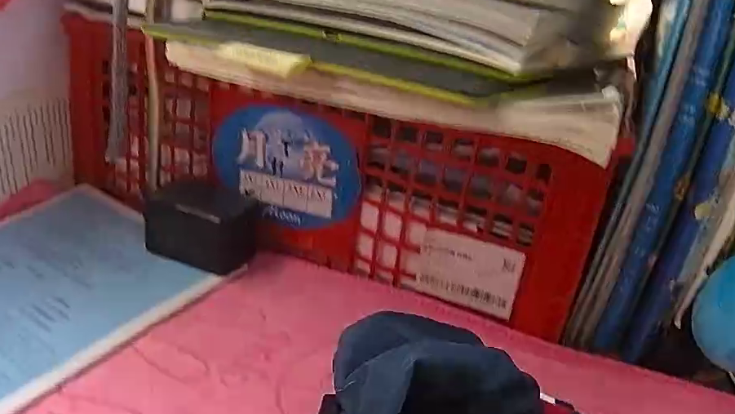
**Tapping the blue booklet on its right edge sends it which way, away from the centre or toward the centre of the image?**
Away from the centre.

**Which side edge of the image, right or left, would the blue booklet reach first if pushed sideways along the shortest route out?**
Left.

